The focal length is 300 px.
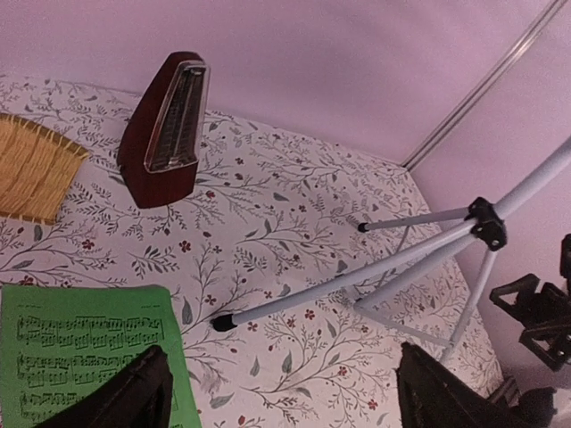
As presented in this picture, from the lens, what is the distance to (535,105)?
0.59m

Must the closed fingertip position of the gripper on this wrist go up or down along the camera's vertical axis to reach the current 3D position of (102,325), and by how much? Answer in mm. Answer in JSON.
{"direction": "down", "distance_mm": 71}

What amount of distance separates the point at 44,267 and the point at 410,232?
0.72m

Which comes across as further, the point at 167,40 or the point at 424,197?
the point at 424,197

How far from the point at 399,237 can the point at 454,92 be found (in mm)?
466

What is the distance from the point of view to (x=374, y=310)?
47.6cm

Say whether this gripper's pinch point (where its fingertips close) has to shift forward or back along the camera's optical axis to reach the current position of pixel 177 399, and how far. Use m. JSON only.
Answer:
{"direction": "forward", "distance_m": 0.170}

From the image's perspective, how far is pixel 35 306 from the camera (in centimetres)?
23.9

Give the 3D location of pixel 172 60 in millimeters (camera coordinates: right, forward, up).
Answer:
(-118, 284, 160)

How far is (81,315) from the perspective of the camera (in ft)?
0.87

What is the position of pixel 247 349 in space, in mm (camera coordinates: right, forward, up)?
(-43, 342, -169)

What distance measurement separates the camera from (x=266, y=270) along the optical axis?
1.405 ft

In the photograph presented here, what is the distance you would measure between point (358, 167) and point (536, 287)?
0.53 metres

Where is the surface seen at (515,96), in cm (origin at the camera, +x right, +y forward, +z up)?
(65.3, 64.2, 31.9)

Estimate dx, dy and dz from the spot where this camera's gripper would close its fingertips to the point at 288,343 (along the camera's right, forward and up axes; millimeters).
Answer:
(7, 278, -123)

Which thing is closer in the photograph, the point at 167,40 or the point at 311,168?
the point at 167,40

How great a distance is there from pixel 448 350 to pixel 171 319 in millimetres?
352

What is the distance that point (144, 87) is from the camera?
1.693 ft

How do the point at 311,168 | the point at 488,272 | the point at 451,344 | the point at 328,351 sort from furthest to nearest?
the point at 311,168, the point at 328,351, the point at 451,344, the point at 488,272

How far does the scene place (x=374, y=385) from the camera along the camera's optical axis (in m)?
0.39

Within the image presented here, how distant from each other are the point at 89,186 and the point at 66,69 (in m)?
0.27

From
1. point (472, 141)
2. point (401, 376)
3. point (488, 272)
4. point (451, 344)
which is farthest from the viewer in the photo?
point (472, 141)

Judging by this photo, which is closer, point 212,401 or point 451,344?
point 212,401

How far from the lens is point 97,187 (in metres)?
0.36

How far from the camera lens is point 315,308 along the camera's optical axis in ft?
1.40

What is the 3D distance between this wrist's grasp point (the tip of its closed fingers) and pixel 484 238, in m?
0.27

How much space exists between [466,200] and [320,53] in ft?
1.91
